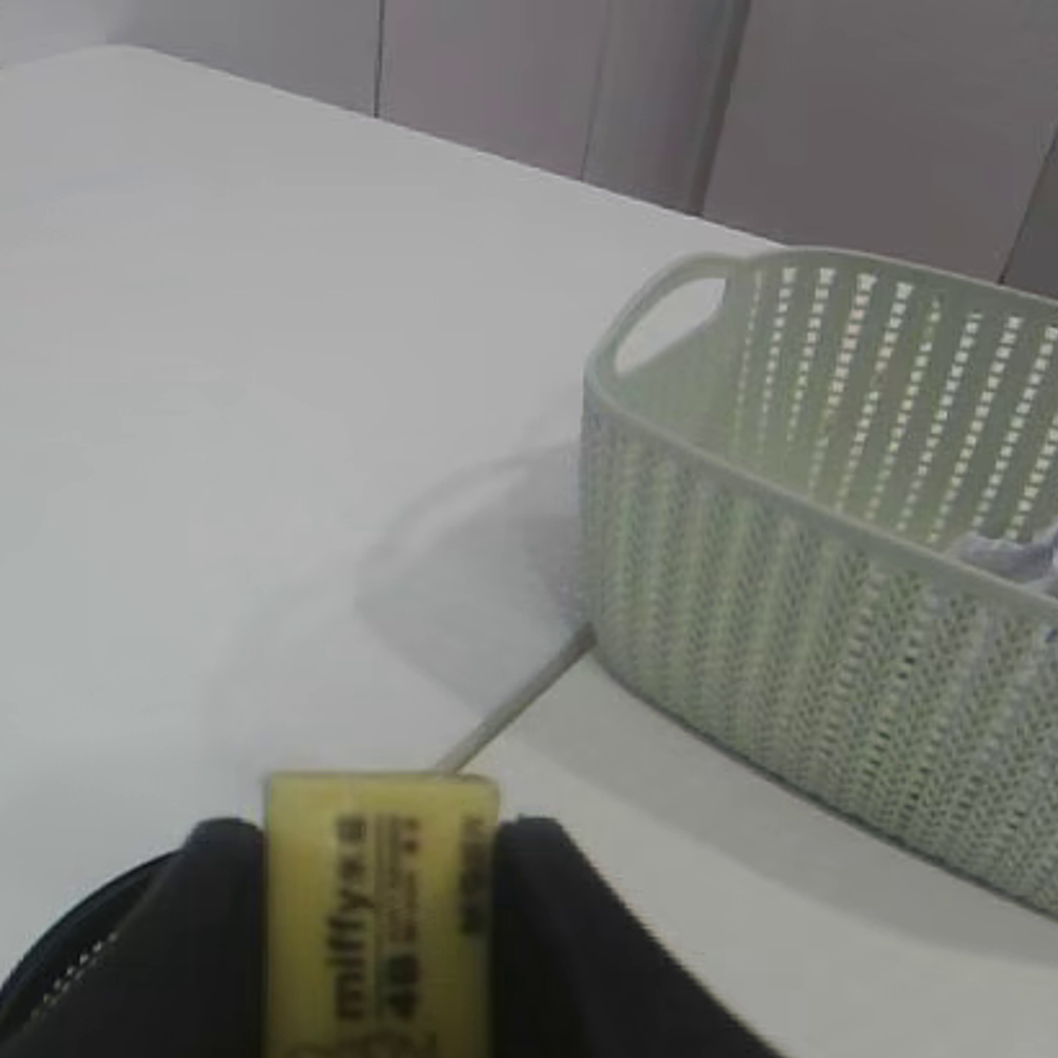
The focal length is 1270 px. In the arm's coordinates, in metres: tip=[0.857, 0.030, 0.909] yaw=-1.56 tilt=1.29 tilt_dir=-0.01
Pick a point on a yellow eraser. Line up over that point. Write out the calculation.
Yellow eraser: at (380, 994)
Going straight down, the gripper lands at: (379, 912)
Gap right in the picture ≈ 0.000 m
Gap up in the picture ≈ -0.012 m
Picture right, in the arm's axes = (cos(yaw), sin(yaw)) = (cos(-1.56), sin(-1.56)) = (0.011, -1.000)
Picture up, in the arm's axes = (-sin(yaw), cos(yaw)) = (1.000, 0.011)
Move = gap right * picture right + gap up * picture up = 0.000 * (0.011, -1.000) + (-0.012) * (1.000, 0.011) = (-0.012, 0.000) m
Target = tip + move = (0.857, 0.030) + (-0.012, 0.000) = (0.845, 0.030) m
Length of the move = sqrt((-0.012)^2 + 0.000^2) = 0.012 m
Lined up already (within 0.02 m)? 0.012 < 0.02, so yes
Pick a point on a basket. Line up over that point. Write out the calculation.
Basket: at (868, 623)
Going straight down, the gripper lands at: (379, 912)
Gap right in the picture ≈ 0.121 m
Gap up in the picture ≈ 0.152 m
Picture right, in the arm's axes = (cos(yaw), sin(yaw)) = (cos(-1.56), sin(-1.56)) = (0.011, -1.000)
Picture up, in the arm's axes = (-sin(yaw), cos(yaw)) = (1.000, 0.011)
Move = gap right * picture right + gap up * picture up = 0.121 * (0.011, -1.000) + 0.152 * (1.000, 0.011) = (0.153, -0.119) m
Target = tip + move = (0.857, 0.030) + (0.153, -0.119) = (1.010, -0.089) m
Length of the move = sqrt(0.153^2 + (-0.119)^2) = 0.194 m
Lined up already (within 0.02 m)? 0.194 >= 0.02, so no
